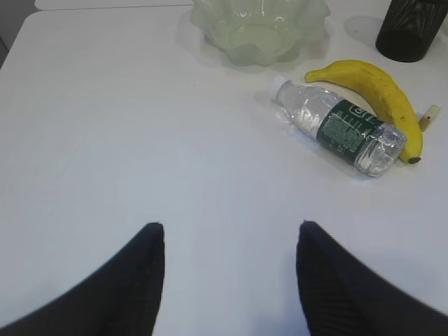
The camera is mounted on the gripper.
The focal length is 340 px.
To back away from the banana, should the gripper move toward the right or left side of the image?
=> left
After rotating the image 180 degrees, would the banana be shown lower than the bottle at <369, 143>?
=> yes
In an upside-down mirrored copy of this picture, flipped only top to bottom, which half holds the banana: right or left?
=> right
